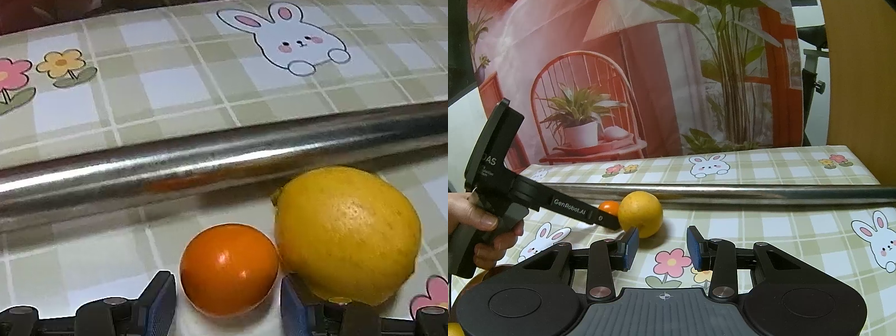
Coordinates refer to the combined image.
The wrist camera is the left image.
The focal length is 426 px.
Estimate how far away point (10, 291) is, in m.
0.17
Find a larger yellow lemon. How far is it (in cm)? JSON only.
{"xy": [346, 234], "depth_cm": 15.3}
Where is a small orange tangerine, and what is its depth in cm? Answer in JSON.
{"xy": [229, 269], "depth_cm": 14.4}
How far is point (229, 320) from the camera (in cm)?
17.5
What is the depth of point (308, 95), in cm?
27.2
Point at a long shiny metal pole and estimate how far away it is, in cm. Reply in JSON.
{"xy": [178, 166], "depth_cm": 18.7}
